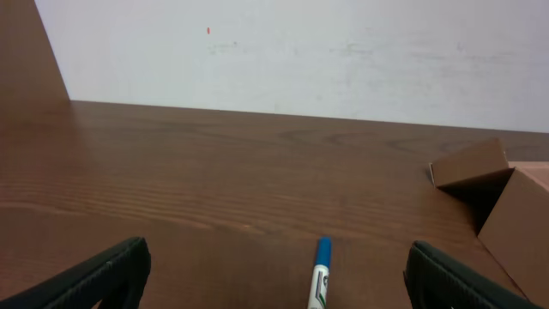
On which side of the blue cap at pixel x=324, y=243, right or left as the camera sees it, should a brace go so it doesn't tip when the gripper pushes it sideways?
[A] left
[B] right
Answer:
[B]
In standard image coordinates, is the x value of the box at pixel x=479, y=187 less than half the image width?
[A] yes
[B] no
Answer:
[B]
